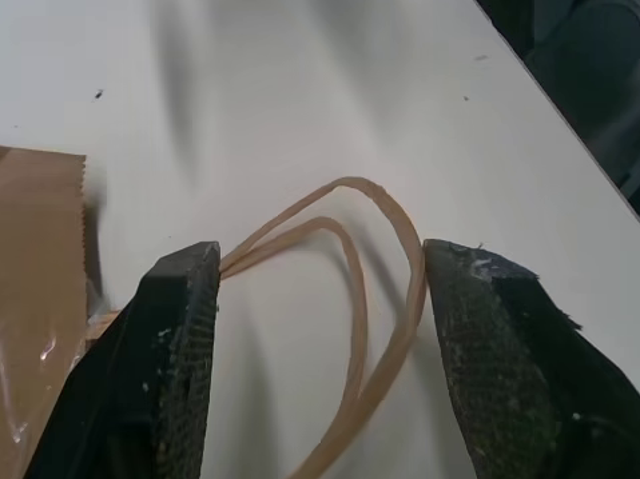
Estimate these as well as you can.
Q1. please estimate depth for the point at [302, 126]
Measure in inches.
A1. 6.6 inches

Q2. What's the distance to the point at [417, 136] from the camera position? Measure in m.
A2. 0.156 meters

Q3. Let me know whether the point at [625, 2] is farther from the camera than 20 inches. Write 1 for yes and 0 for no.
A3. 0

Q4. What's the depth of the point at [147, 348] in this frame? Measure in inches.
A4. 2.6 inches

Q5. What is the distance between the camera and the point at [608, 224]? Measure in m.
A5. 0.130 meters

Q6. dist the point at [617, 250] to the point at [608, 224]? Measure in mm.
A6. 7 millimeters

